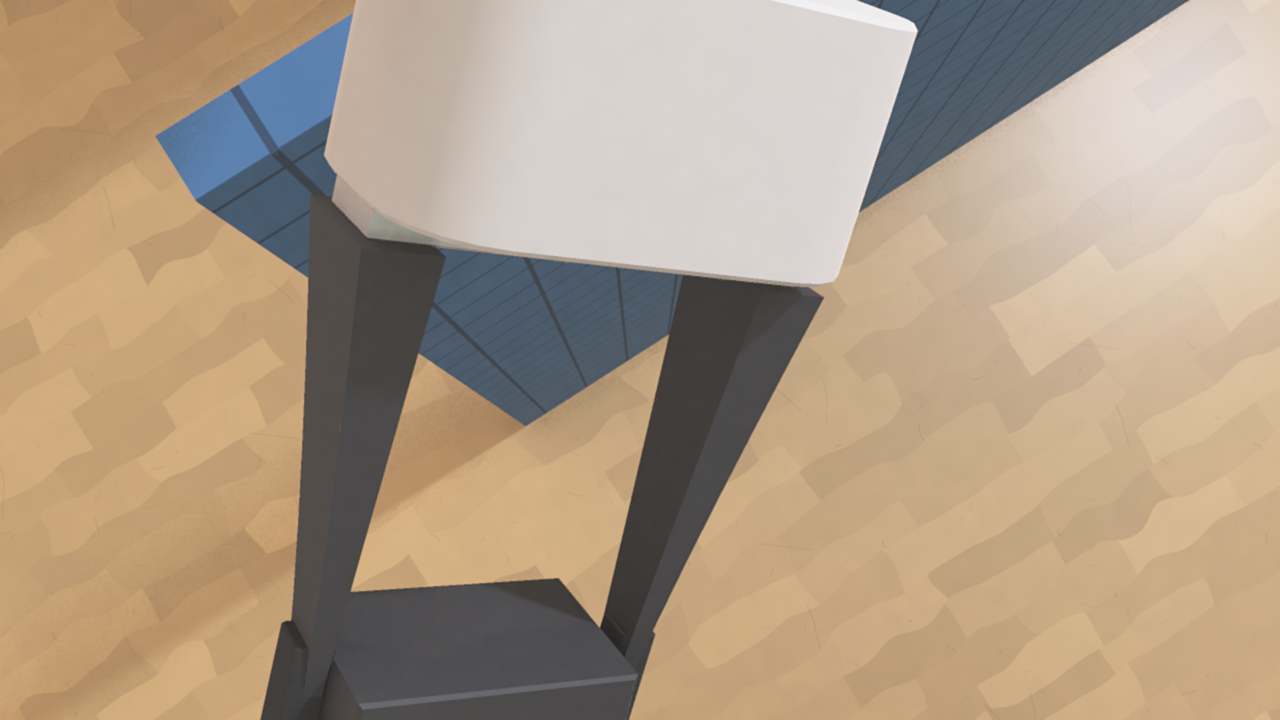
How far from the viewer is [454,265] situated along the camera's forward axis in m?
0.619

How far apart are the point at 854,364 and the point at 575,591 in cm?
34.3

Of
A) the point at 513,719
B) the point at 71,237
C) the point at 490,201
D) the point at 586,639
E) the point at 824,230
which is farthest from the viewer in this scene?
the point at 71,237

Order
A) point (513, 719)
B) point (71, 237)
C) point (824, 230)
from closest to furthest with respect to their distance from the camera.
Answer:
point (824, 230), point (513, 719), point (71, 237)

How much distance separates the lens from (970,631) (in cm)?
142.4

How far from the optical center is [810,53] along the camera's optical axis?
0.262m

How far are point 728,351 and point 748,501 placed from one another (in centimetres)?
114.1

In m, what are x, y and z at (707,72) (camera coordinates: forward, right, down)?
(0.254, 0.011, -0.048)

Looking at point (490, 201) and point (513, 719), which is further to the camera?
point (513, 719)

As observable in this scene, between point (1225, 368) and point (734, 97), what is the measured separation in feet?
4.296

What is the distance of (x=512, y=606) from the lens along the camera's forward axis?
332mm

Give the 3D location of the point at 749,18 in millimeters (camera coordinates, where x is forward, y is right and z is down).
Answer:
(253, 18, -57)

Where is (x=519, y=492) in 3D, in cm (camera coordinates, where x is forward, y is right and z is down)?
(143.7, -11.5, 12.6)

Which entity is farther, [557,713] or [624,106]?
[557,713]

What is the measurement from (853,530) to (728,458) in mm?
1140

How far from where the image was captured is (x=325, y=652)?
29.4 centimetres

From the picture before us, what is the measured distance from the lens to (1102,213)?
146.2cm

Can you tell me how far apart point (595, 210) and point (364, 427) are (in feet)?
0.194

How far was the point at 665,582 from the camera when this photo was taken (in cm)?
32.7

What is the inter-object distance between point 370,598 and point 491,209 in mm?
112

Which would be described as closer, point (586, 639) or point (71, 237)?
point (586, 639)

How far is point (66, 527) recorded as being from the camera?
1435 mm

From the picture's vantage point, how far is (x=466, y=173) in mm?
244
